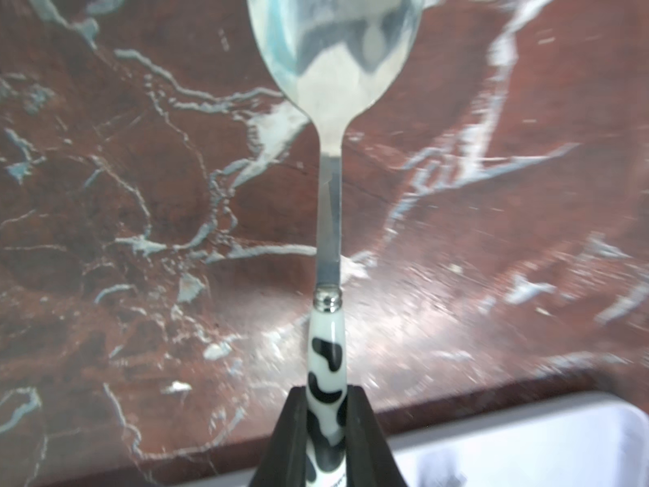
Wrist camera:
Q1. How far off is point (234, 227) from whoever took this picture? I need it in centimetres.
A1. Looks like 11.8 centimetres.

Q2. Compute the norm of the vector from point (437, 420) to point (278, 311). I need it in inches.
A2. ~4.3 inches

